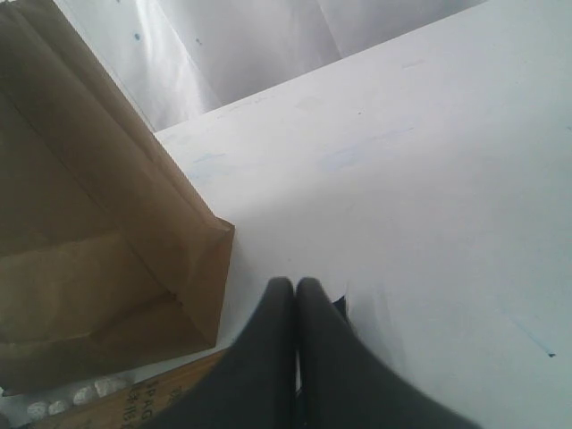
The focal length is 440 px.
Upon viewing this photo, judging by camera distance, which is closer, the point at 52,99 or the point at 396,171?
the point at 52,99

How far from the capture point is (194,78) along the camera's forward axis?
798mm

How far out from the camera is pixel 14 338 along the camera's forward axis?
31.5cm

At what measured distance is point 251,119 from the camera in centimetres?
64.3

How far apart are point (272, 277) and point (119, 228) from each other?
0.14 metres

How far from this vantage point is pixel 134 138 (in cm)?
29.6

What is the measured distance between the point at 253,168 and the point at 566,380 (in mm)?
375

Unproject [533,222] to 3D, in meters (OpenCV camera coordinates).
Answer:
(0.170, 0.018, 0.305)

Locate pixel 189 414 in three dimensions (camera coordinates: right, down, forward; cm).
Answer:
(-1.4, 3.3, 6.6)

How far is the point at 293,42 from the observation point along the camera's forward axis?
0.74 m

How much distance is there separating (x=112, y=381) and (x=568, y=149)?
0.40 meters

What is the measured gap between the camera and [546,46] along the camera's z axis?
0.47 metres

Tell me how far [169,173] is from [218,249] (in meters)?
0.09

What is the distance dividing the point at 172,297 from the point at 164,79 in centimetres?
59.2

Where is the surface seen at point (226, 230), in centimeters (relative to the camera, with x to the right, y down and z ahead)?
(-5.6, 3.3, 42.7)

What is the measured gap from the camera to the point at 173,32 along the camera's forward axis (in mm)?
744

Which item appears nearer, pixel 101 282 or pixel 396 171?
pixel 101 282

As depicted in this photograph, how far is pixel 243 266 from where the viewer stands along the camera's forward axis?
39.9 centimetres

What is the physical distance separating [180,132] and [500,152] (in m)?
0.50

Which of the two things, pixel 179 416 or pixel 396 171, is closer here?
pixel 179 416

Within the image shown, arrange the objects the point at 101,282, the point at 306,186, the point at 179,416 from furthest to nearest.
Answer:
1. the point at 306,186
2. the point at 101,282
3. the point at 179,416

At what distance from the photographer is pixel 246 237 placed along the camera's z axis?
430mm

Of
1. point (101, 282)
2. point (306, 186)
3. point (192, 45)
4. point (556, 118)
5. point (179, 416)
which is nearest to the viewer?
point (179, 416)
